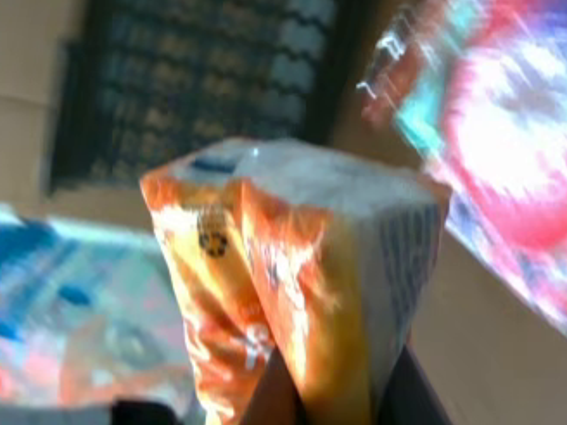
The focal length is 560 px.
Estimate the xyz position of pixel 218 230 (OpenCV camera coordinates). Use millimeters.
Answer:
(-9, 3, 84)

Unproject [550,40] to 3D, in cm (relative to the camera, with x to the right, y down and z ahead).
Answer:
(9.3, -6.0, 18.4)

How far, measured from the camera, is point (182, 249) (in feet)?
0.293

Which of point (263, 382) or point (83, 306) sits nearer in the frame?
point (263, 382)

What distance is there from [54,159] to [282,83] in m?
0.237

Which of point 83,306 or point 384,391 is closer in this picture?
point 384,391

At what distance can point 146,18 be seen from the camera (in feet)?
1.705

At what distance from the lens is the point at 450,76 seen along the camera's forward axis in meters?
0.298

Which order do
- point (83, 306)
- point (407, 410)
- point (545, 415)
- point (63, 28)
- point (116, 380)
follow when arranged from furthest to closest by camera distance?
point (116, 380) → point (83, 306) → point (63, 28) → point (545, 415) → point (407, 410)

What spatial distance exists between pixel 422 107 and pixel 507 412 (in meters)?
0.168

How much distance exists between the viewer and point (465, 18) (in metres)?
0.292

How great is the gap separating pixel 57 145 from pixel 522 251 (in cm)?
48.5

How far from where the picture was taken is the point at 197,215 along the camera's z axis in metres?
0.085

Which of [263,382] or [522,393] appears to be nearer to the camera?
[263,382]

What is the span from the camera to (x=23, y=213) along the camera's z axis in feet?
3.445

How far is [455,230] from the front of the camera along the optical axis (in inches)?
9.05

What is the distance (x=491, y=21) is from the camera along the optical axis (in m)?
0.222

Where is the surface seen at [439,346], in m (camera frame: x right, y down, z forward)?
(0.093, 0.079, 0.330)

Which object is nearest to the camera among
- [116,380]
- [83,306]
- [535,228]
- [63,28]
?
[535,228]

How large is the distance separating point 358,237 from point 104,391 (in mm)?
1298

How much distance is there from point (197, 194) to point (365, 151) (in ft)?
1.415

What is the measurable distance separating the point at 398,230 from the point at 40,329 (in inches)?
48.05

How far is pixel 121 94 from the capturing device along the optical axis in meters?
0.546
